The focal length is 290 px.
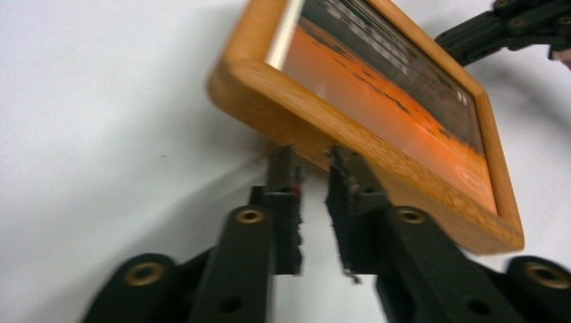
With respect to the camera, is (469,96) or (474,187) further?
(469,96)

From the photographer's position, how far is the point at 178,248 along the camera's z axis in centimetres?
11.5

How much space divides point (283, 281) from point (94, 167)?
0.091 m

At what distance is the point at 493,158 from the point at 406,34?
0.091m

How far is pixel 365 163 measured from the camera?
3.47 inches

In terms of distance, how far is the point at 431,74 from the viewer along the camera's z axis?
0.582 feet

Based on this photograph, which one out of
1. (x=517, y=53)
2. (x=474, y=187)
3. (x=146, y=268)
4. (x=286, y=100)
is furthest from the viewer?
(x=517, y=53)

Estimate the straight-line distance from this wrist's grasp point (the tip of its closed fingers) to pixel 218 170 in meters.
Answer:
0.048

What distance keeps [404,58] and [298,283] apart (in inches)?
5.28

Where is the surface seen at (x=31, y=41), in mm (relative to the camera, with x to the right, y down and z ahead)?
(-121, -58, 139)

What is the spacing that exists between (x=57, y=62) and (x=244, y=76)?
0.113m

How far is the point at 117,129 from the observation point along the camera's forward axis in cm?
13.1

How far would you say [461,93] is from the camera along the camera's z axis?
193mm

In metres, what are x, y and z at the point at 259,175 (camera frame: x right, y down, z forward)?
(-0.013, 0.007, 0.142)

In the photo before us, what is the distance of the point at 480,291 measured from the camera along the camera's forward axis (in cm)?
5.0

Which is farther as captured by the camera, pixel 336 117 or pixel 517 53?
pixel 517 53

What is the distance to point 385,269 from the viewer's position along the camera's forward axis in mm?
71

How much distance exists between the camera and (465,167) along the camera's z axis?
6.20 inches

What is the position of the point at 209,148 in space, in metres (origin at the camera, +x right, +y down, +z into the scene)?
(-0.037, -0.006, 0.140)

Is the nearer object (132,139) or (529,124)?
(132,139)

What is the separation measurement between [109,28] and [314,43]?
0.381ft

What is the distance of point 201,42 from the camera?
0.173m

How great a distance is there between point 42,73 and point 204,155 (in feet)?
0.269

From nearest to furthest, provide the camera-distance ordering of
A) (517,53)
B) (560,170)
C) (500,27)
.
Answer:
(500,27) < (560,170) < (517,53)

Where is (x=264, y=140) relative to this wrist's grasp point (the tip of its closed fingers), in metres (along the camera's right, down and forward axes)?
(-0.021, -0.013, 0.041)

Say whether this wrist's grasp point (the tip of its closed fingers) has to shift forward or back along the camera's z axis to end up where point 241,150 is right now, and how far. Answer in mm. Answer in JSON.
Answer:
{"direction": "forward", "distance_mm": 34}

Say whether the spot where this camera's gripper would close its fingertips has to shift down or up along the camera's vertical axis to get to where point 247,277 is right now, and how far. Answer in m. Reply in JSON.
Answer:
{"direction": "down", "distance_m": 0.019}
